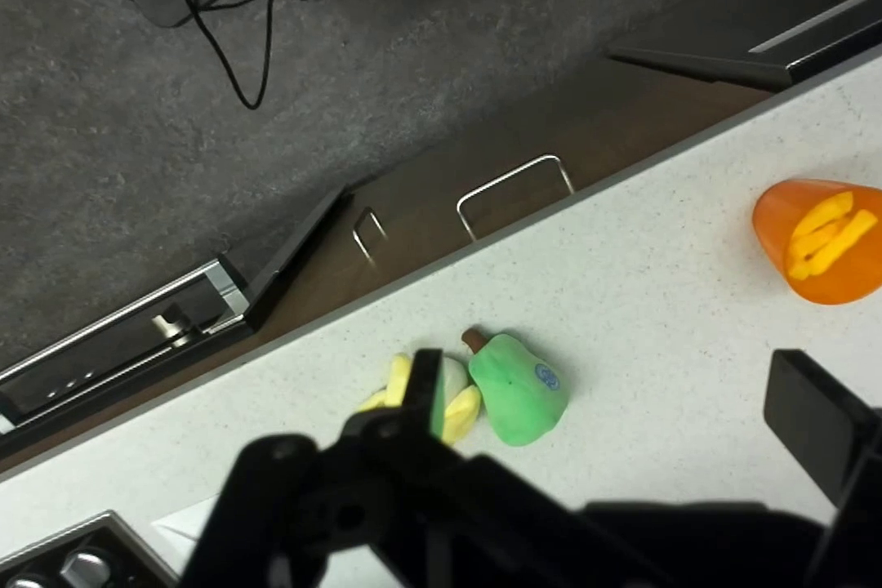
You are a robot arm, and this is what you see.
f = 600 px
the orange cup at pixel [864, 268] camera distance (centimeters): 38.8
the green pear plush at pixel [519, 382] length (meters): 0.083
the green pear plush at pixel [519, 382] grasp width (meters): 0.056
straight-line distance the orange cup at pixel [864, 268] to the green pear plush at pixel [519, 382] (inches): 9.5
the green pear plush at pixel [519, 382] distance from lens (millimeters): 447
